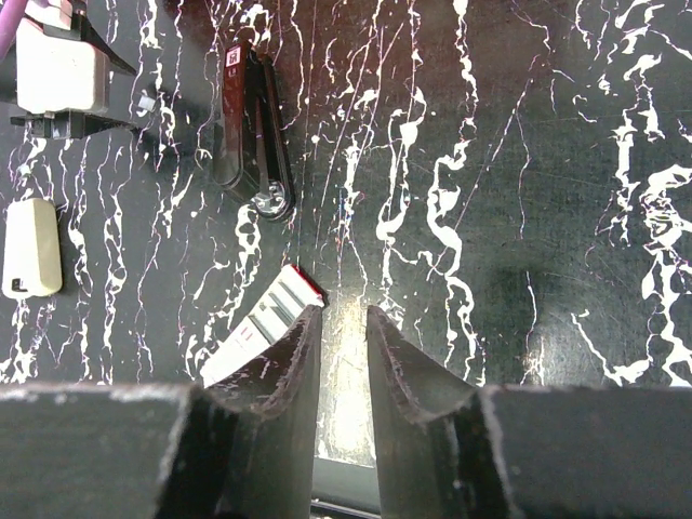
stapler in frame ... yes
